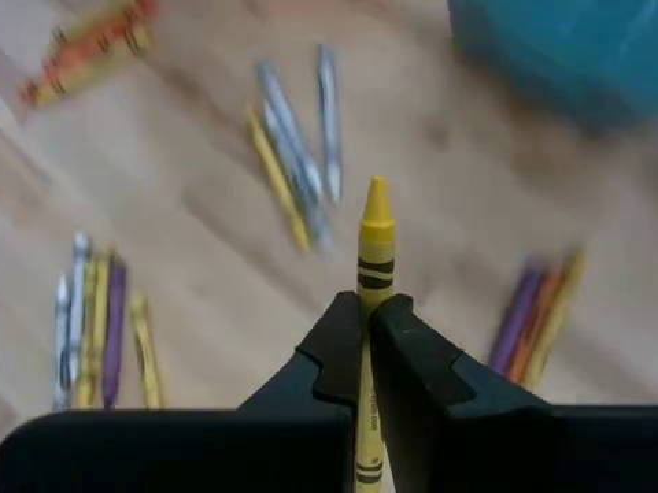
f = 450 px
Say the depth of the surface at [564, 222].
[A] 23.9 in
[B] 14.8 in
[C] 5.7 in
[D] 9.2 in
[D] 9.2 in
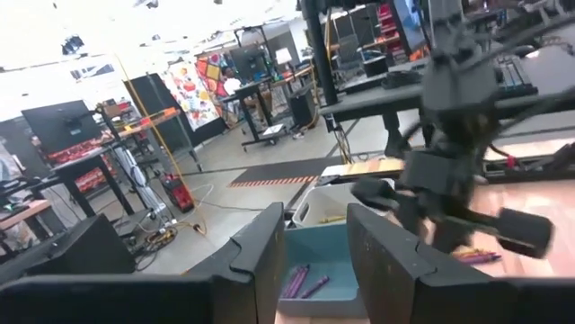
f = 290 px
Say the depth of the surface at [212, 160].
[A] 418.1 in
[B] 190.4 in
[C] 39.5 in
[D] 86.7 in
[B] 190.4 in
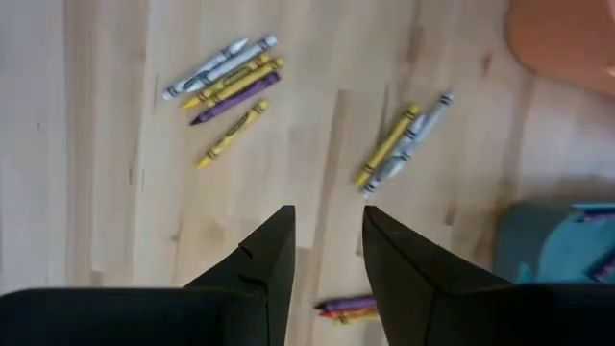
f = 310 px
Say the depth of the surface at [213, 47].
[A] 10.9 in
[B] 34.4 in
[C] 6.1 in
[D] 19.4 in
[A] 10.9 in
